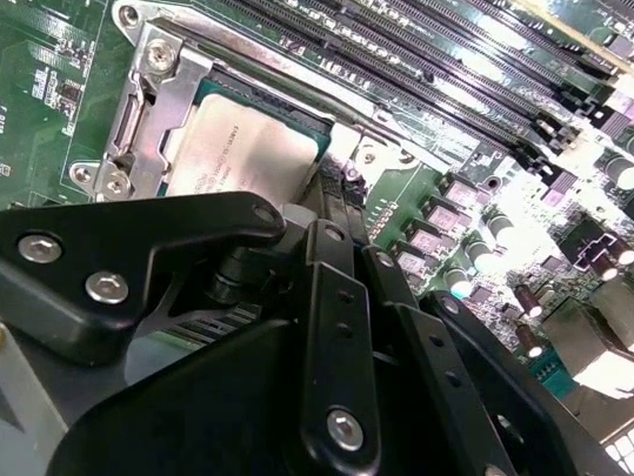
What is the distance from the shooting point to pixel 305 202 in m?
0.151

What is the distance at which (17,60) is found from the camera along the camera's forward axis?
0.135 m

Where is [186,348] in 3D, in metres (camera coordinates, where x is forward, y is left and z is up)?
(0.198, 0.056, -0.047)

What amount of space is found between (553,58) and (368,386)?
0.115 metres

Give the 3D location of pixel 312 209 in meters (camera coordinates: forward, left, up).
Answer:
(0.142, 0.002, 0.009)

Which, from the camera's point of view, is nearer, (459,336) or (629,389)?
(459,336)

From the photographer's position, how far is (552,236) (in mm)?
172

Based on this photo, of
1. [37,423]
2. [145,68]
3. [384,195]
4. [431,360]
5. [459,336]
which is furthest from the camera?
[384,195]

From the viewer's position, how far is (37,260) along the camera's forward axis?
2.67 inches

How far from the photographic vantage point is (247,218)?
10.6 cm

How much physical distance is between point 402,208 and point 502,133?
0.131 feet

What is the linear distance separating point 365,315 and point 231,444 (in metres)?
0.038

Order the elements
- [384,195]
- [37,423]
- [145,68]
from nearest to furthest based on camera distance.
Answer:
[37,423] → [145,68] → [384,195]

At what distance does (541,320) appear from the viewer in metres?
0.194

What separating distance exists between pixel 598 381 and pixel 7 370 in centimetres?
18.3

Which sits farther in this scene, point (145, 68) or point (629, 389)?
point (629, 389)

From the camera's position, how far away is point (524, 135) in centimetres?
14.8

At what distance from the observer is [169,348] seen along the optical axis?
196mm

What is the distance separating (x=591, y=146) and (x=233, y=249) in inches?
4.20

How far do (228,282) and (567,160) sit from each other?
106mm

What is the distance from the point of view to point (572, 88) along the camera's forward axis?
140 mm

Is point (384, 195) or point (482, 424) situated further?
point (384, 195)

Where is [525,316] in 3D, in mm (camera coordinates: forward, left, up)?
(192, -84, -32)
